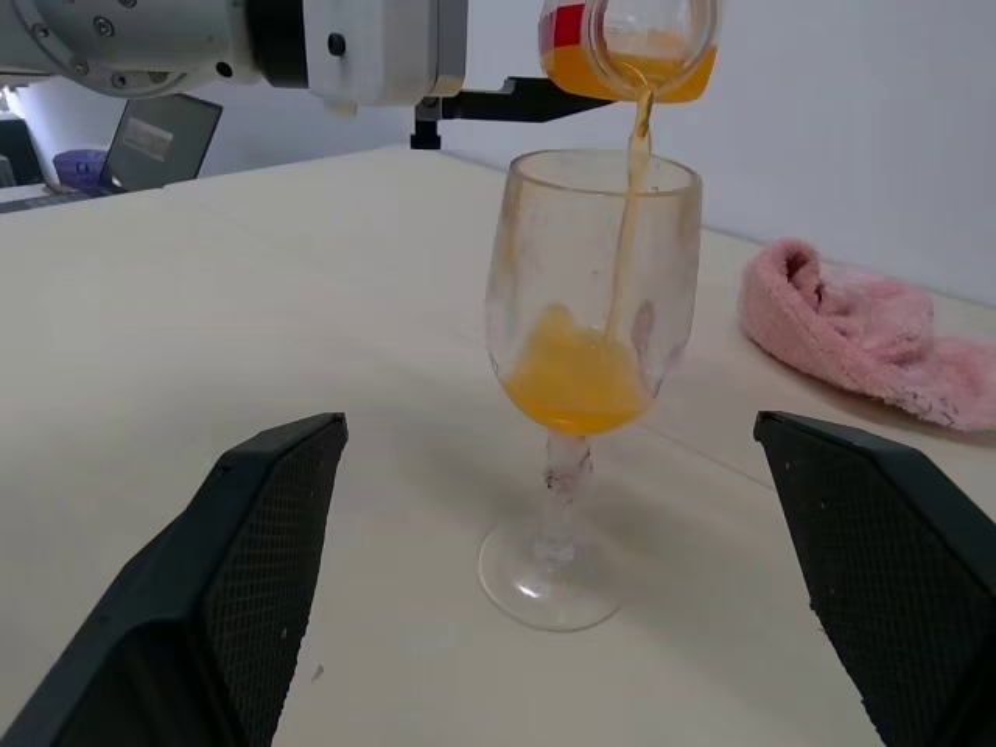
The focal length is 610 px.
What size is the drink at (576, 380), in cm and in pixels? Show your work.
Actual span ≈ 4.6 cm
Edge pixels: (524, 348), (635, 416)
Span in pixels = √((635 − 524)² + (416 − 348)²) = 130 px
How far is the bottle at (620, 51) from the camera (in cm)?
19.9
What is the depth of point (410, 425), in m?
0.354
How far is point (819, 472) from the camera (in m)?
0.085
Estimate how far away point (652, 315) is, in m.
0.186
